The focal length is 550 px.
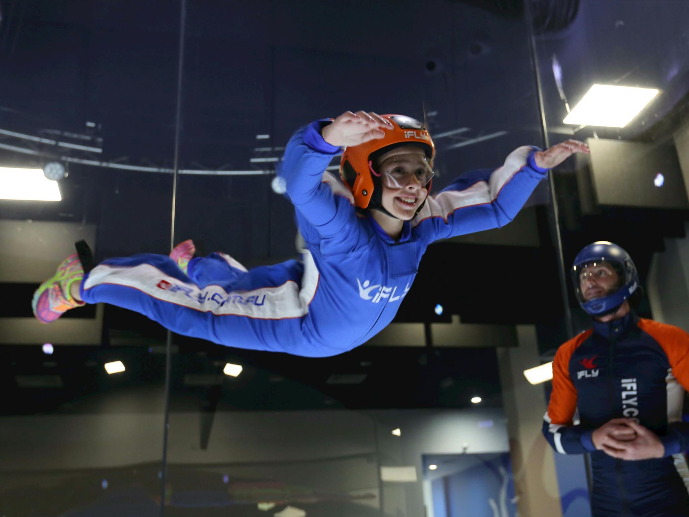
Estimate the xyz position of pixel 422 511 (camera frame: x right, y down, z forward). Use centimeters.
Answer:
(41, 133, 288)

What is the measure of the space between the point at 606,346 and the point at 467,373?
1.16m

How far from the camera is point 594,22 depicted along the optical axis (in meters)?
3.25

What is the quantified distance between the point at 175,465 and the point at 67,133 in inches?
77.7

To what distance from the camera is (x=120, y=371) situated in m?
2.96

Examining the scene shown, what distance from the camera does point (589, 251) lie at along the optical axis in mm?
2305

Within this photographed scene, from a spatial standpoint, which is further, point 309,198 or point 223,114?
point 223,114

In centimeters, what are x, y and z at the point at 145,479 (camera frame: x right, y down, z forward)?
(-102, 114, 282)

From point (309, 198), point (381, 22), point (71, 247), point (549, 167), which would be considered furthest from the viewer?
point (381, 22)

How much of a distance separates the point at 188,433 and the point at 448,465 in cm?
142

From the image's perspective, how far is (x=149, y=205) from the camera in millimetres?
3184

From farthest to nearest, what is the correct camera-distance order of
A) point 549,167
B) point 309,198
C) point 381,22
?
point 381,22 > point 549,167 > point 309,198

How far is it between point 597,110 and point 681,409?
1.88 meters

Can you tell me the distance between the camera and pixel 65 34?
3.31 metres

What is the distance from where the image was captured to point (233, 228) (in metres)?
3.21

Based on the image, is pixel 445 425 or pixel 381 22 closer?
pixel 445 425

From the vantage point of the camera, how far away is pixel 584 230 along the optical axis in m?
3.27

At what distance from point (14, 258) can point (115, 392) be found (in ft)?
2.99

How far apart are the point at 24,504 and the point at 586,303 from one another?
110 inches

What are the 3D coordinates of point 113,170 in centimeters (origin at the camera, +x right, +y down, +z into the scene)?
(-135, -51, 320)

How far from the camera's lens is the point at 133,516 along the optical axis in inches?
108

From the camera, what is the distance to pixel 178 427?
293 cm
